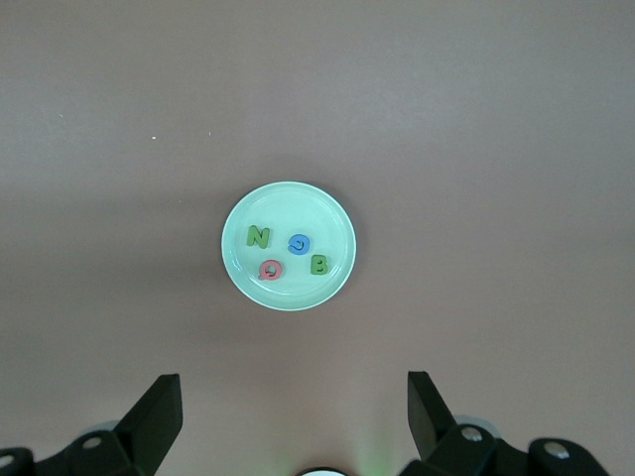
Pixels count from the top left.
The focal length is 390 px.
Prompt: How far to the left or right of where the gripper is pointing is the green letter at (x=254, y=237)?
Response: left 0.084 m

Prompt: Tell me how far the end effector's fingertips are from the mint green plate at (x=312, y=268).
Response: 0.428 m

Prompt: From this vantage point, how far off is the green letter at (x=254, y=237)?
Response: 0.580 m

